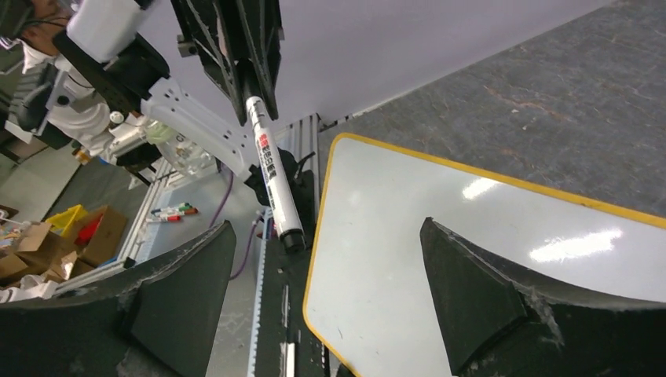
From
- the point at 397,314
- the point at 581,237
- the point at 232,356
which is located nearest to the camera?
the point at 581,237

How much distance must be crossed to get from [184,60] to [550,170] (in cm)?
73.8

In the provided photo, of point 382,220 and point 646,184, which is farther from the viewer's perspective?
point 646,184

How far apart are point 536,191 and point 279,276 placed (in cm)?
44.0

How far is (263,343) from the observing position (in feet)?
1.703

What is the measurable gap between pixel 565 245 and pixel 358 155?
219 mm

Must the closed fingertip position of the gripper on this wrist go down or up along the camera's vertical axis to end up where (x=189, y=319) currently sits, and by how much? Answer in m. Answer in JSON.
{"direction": "down", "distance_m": 0.022}

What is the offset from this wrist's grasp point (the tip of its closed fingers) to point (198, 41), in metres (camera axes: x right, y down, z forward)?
(-0.091, -0.120, 0.085)

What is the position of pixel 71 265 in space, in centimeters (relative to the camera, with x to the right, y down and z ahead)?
(-174.2, 50.9, 225.1)

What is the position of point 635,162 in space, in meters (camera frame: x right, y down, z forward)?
(0.397, -0.035, 0.438)

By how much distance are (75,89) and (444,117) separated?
76.9 cm

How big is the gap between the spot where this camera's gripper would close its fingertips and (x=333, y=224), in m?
0.284

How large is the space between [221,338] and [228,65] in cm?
49.8

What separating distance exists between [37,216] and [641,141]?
16.659 feet

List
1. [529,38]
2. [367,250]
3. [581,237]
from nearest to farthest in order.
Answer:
[581,237] → [367,250] → [529,38]

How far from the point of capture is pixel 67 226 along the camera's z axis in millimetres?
2603

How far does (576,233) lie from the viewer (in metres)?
0.234

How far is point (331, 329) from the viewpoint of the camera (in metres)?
0.445

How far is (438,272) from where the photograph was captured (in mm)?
125

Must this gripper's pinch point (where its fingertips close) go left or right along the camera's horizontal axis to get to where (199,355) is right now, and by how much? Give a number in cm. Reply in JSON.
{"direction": "left", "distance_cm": 4.0}

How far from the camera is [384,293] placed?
371 millimetres

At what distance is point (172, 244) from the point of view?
2.638 ft

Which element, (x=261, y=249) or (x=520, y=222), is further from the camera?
(x=261, y=249)

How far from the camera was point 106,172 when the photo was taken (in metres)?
3.843

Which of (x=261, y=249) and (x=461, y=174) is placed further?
(x=261, y=249)

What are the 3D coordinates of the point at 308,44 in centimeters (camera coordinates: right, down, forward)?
(-5.1, -32.1, 74.8)

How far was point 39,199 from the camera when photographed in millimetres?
3946
